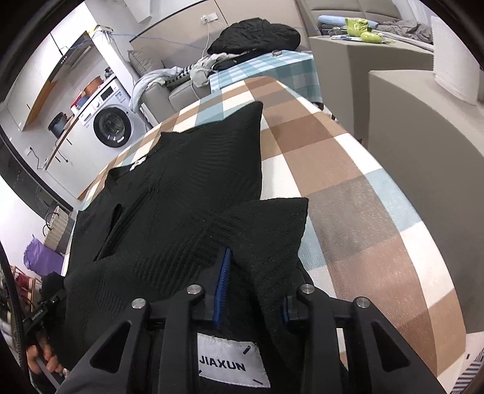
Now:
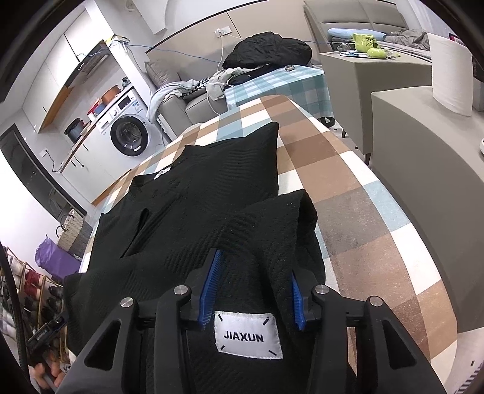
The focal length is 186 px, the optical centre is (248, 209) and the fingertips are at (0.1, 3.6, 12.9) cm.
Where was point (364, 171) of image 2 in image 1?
[365, 157]
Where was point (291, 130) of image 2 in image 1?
[277, 111]
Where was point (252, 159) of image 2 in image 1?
[232, 144]
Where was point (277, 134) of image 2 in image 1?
[260, 115]
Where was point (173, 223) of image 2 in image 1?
[143, 222]
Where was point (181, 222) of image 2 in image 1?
[151, 221]
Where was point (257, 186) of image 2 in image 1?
[238, 174]
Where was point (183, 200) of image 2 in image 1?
[155, 193]
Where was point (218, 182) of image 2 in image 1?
[191, 173]
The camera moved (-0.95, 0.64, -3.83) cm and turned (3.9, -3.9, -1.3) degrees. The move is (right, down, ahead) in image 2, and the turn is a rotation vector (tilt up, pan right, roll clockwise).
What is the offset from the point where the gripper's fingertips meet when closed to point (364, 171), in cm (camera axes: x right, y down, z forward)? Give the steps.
Same point in image 1: (365, 157)
Lens distortion: noticeable, but triangulation still works here
Without the rotation = (365, 157) rotated by (-3.9, 3.9, 1.3) degrees = (382, 171)
Parallax in x = 382 - 364 = 18 px
Pixels from centre = 382 - 248 = 134 px
Depth = (focal length * move right - pixels from centre * move ahead) / parallax = (186 * (-0.95) - 134 * (-3.83)) / 18 = (-176.7 - (-513.22)) / 18 = 336.52 / 18 = 18.7 cm
Right of the camera: about 13.8 cm
Down from the camera: about -4.5 cm
Offset = (right, down, depth) - fingertips = (13.8, -4.5, 18.7) - (0.1, 3.6, 12.9) = (13.7, -8.1, 5.8) cm
Between the fingers? no
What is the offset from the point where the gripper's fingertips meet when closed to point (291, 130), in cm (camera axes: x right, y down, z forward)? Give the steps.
Same point in image 1: (277, 111)
Lens distortion: too large to triangulate
Depth: about 31.0 cm
Right of the camera: about 7.7 cm
Down from the camera: about -14.3 cm
Offset = (right, down, depth) - fingertips = (7.7, -14.3, 31.0) - (0.1, 3.6, 12.9) = (7.6, -17.9, 18.1) cm
Between the fingers? no
